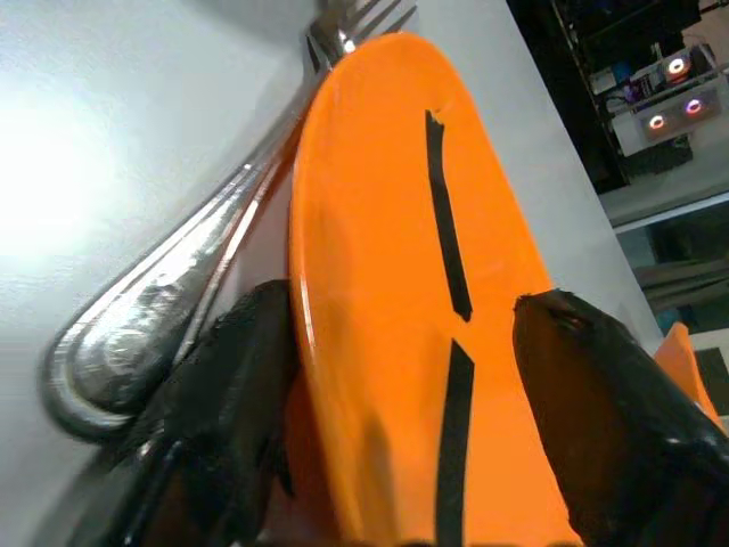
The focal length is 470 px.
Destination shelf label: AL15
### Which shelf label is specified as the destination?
The specified destination shelf label is AL15.

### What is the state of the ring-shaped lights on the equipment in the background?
Switched on and glowing

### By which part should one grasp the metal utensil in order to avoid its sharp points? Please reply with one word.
Handle

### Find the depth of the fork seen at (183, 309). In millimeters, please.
~92 mm

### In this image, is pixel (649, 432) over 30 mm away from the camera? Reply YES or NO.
YES

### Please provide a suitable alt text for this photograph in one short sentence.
Dark gripper fingers are positioned on either side of a smooth orange object with black strips, beside a metal fork.

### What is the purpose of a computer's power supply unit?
It converts mains electricity into the low-voltage direct current that the computer's components require.

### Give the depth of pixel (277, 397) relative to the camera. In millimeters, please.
~80 mm

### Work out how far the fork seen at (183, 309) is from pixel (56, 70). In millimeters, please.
~52 mm

